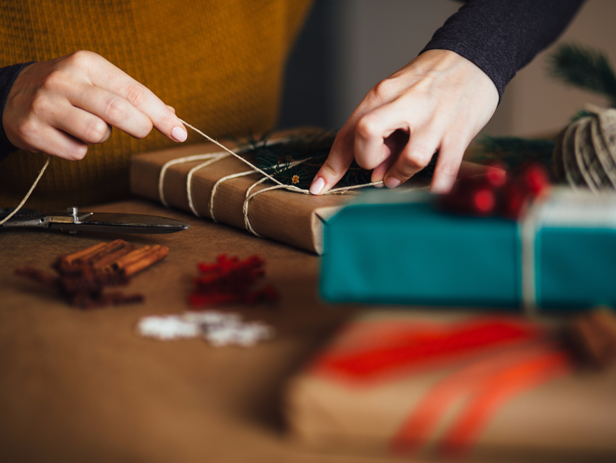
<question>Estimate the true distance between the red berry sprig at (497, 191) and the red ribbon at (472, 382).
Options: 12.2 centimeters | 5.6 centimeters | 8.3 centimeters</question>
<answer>12.2 centimeters</answer>
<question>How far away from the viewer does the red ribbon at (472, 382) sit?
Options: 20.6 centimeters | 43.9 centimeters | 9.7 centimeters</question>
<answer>43.9 centimeters</answer>
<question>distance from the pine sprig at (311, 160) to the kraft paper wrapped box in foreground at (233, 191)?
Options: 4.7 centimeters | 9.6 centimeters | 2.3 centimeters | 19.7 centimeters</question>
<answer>9.6 centimeters</answer>
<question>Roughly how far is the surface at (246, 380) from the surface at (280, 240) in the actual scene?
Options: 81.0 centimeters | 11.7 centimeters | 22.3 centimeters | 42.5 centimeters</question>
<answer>22.3 centimeters</answer>
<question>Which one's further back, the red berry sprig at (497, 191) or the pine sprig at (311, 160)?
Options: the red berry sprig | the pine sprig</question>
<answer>the pine sprig</answer>
